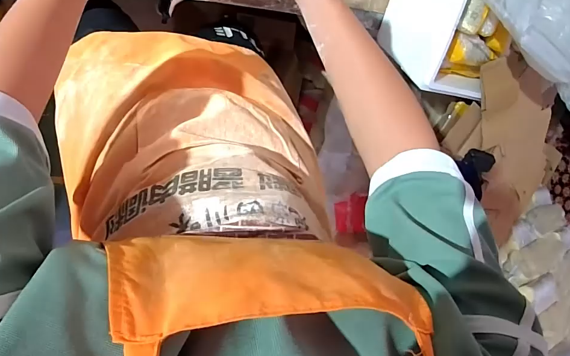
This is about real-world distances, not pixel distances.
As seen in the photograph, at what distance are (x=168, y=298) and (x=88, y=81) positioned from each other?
396 millimetres

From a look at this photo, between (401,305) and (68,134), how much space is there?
46.0 centimetres

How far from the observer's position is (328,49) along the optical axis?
385 mm

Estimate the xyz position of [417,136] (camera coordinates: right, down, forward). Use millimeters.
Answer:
(143, -38, 375)

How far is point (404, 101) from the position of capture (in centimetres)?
37.4

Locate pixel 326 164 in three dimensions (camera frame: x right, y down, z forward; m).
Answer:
(0.110, -0.034, 0.987)

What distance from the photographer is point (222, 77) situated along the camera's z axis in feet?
1.678

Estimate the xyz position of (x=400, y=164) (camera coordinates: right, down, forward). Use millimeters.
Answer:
(120, -11, 369)

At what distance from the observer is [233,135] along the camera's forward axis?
17.70 inches

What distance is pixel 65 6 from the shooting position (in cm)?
26.1

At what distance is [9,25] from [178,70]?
0.268 m

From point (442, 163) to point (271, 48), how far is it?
80.3cm

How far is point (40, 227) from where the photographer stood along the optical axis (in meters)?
0.236

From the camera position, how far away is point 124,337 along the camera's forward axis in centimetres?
16.7

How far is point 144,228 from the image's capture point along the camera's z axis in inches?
13.06

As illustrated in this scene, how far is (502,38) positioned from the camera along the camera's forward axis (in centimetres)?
65.5

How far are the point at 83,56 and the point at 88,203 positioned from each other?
0.253 metres
